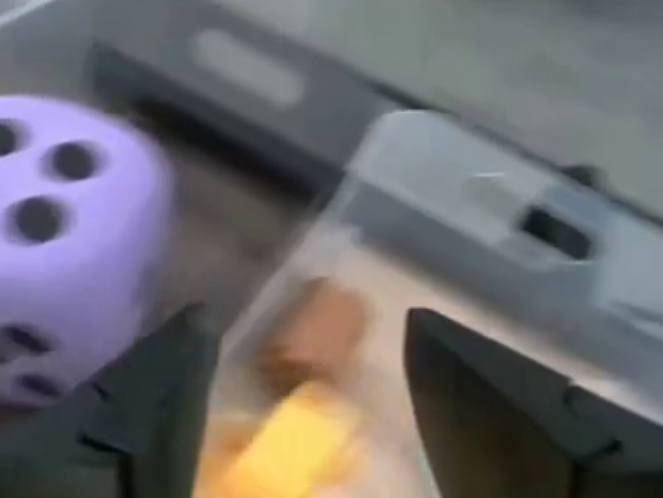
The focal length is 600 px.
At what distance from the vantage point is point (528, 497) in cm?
7.1

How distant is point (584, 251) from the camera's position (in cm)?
27.3

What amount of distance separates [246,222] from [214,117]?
54mm

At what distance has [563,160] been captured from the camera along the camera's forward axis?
6.307 ft

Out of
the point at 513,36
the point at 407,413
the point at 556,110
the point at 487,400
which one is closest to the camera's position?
the point at 487,400

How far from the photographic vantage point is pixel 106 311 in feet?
0.545

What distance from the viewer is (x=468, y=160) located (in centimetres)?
25.7

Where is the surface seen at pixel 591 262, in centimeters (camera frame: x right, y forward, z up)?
(10.8, 27.0, -0.5)

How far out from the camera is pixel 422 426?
101 millimetres

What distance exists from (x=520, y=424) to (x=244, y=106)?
0.239 m

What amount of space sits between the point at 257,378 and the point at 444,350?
13.1 cm

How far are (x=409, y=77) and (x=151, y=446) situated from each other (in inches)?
79.85

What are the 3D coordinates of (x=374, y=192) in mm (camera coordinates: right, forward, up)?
(17, 256, 24)

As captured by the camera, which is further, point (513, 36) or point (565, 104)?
point (513, 36)

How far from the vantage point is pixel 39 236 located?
15.9cm

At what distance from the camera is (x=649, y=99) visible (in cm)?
229.0

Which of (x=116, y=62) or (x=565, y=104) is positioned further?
(x=565, y=104)

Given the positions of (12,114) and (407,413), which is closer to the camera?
(12,114)

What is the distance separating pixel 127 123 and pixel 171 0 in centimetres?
6.7

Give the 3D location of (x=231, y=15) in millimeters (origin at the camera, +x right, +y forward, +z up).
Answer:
(-45, 264, 105)

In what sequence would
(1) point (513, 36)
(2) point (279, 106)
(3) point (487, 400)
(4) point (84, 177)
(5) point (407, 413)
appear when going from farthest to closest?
(1) point (513, 36) → (2) point (279, 106) → (5) point (407, 413) → (4) point (84, 177) → (3) point (487, 400)

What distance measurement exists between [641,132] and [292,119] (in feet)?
7.073

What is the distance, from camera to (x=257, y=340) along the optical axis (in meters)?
0.204
